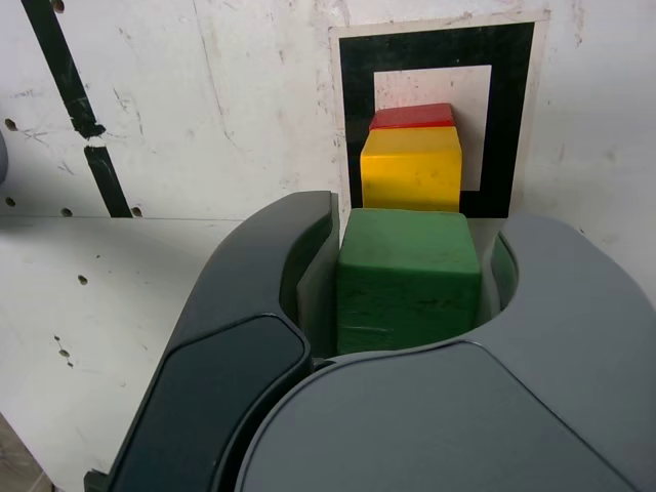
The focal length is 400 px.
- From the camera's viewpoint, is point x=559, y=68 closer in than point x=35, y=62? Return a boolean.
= true
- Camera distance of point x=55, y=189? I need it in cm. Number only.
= 30.5
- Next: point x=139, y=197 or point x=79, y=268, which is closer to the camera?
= point x=139, y=197
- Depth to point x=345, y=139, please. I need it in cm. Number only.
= 24.0
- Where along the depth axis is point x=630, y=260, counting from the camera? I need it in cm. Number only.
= 24.1
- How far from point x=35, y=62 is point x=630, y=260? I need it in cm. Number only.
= 39.5
